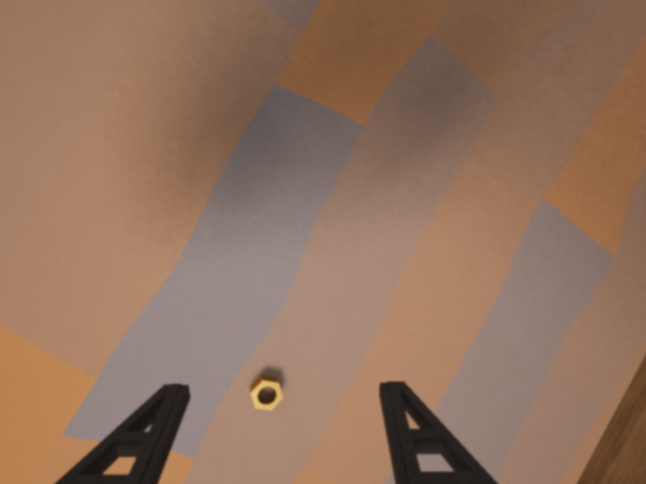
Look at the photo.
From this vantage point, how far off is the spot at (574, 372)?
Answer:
About 24.3 cm.
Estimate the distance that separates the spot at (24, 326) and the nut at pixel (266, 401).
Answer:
About 10.3 cm.
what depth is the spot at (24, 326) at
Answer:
About 16.8 cm.
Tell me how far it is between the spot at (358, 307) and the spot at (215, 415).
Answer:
About 8.1 cm.
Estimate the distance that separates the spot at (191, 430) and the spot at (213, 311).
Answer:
About 5.4 cm.
